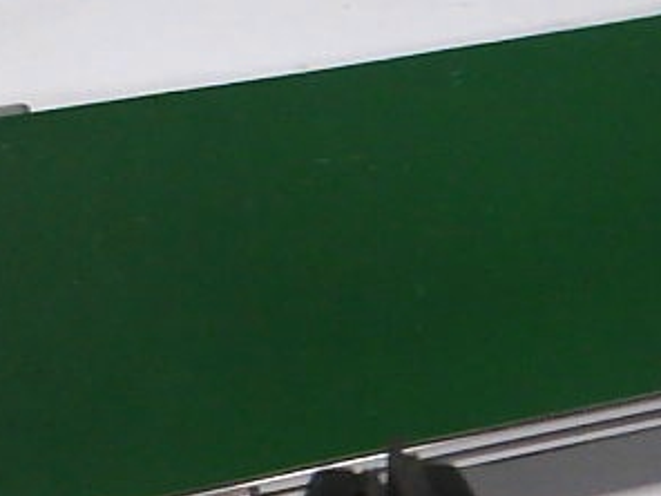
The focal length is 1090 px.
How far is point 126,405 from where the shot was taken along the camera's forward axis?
0.317 m

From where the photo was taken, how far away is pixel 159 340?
330mm

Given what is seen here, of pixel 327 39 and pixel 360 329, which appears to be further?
pixel 327 39

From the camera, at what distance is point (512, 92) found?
38.6cm

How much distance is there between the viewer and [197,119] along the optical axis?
380mm

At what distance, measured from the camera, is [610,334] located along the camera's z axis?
0.329 metres

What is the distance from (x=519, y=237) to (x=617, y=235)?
1.26 inches

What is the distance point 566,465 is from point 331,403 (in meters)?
0.109

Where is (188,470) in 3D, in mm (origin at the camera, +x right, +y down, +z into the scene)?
(-39, 62, 306)

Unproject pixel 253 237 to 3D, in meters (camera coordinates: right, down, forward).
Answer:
(-0.025, -0.003, 0.351)

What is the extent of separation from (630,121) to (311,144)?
0.111 meters

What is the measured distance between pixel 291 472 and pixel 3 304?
10.4cm

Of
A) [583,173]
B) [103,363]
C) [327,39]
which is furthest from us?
[327,39]

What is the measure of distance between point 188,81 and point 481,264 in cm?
19.4

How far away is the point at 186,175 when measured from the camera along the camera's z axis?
1.201 ft

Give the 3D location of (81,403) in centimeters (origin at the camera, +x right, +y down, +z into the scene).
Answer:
(-7.2, 4.5, 31.8)

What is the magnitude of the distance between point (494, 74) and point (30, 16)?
0.754 ft

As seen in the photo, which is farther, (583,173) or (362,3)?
(362,3)

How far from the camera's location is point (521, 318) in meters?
0.333

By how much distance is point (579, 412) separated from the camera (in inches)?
12.43

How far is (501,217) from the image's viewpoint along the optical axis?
355 millimetres

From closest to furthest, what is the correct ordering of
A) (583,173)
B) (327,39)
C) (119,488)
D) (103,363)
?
(119,488) → (103,363) → (583,173) → (327,39)

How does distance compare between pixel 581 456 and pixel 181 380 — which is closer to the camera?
pixel 181 380
